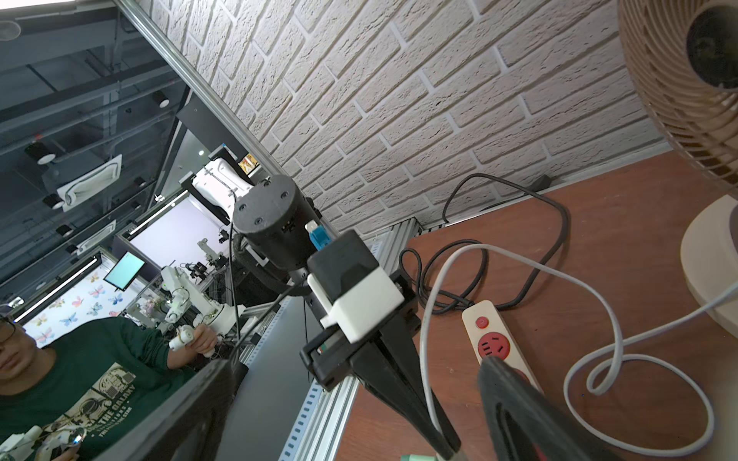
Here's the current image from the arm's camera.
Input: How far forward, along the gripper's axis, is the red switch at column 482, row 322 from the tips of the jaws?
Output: 0.202 m
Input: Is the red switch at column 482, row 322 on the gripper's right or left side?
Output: right
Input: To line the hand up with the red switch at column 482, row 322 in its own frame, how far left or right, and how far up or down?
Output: right: 0.170 m and down: 0.180 m
